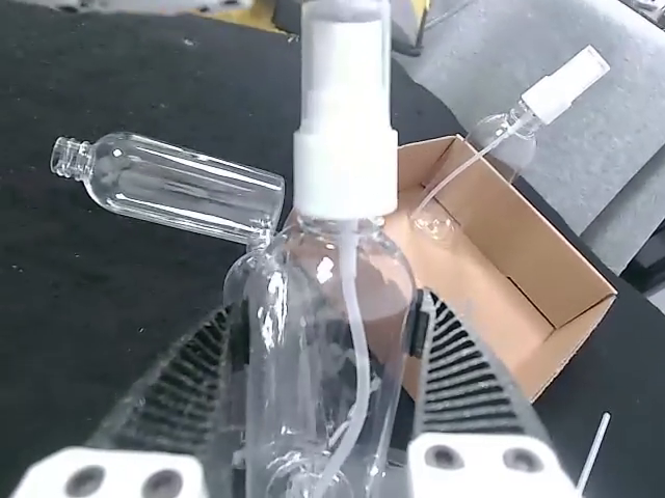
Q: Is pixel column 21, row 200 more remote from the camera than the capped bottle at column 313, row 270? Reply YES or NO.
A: YES
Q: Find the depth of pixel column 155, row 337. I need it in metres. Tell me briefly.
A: Seen from the camera, pixel column 155, row 337 lies at a depth of 0.217 m.
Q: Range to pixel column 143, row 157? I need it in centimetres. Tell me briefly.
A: In this image, the depth of pixel column 143, row 157 is roughly 23.0 cm.
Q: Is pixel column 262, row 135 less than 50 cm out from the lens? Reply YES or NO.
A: YES
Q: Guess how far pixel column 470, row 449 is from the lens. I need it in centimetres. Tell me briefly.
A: The z-distance from the camera to pixel column 470, row 449 is 8.2 cm.
